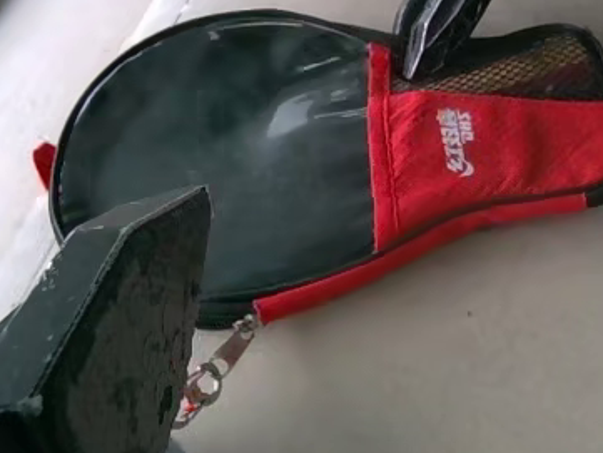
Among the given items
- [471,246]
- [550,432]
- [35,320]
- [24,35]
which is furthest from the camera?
[24,35]

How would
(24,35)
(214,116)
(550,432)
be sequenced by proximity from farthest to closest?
1. (24,35)
2. (214,116)
3. (550,432)

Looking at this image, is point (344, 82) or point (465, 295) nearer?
point (465, 295)

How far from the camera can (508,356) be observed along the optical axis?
24.8 cm

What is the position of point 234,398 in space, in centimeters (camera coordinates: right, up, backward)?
(-2.4, -6.5, -26.0)

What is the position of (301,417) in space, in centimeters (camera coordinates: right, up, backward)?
(0.1, -7.0, -25.2)

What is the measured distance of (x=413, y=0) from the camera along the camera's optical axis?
1.039 feet

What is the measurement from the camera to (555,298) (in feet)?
0.842

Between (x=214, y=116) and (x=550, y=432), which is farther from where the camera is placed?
(x=214, y=116)

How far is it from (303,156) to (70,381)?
250 millimetres

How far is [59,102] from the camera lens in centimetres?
37.1

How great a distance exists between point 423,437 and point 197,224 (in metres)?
0.170

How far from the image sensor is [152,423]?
0.082 m

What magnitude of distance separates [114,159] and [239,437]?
0.151 meters

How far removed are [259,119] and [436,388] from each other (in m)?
0.156

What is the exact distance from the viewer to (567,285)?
259mm

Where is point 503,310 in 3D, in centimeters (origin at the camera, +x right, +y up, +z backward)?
(8.0, -3.3, -25.9)

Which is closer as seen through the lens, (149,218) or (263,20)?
(149,218)

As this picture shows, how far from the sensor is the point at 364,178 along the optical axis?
29.2cm

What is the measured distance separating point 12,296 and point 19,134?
0.100 meters

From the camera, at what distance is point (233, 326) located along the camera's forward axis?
0.906 feet

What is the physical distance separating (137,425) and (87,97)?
0.948 ft

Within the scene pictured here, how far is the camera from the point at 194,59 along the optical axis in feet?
1.125
